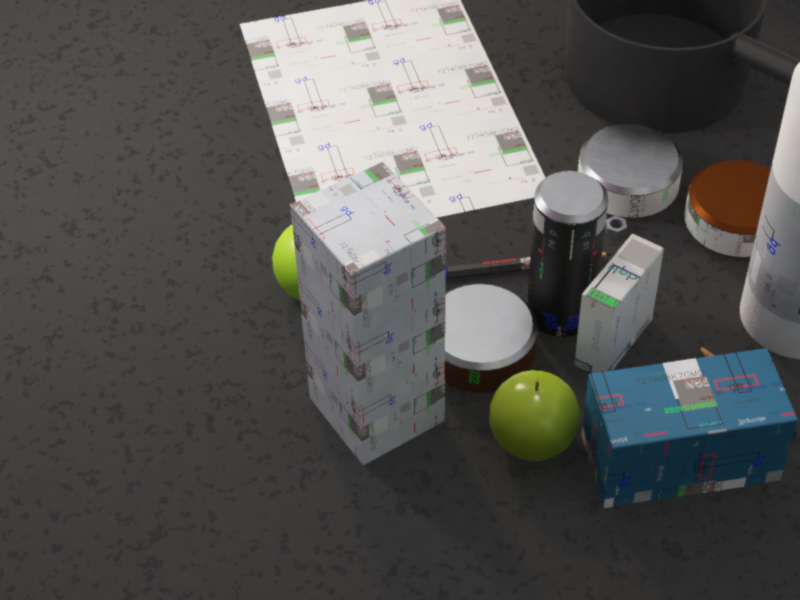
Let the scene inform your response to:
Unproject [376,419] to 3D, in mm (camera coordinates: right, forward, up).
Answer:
(-17, 1066, -84)

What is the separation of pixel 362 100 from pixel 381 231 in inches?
16.46

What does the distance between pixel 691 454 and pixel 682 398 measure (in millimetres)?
39

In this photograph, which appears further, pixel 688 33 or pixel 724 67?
pixel 688 33

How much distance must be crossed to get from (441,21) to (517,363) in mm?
441

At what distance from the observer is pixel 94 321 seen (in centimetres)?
119.2

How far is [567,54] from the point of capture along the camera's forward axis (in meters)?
1.351

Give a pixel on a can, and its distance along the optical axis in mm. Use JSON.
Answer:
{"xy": [487, 337], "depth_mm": 1128}

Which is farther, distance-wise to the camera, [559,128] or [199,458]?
[559,128]

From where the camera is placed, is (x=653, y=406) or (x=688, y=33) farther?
(x=688, y=33)

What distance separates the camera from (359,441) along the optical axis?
3.536 feet

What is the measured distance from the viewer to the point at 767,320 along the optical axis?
114.2cm

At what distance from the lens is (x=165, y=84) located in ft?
4.523

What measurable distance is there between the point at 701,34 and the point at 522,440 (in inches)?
20.67

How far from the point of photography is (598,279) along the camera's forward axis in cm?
110.1

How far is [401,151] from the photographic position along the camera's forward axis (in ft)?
4.311

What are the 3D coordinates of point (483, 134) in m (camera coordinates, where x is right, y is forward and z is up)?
(0.073, 1.326, 0.145)

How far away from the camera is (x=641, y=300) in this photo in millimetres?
1132
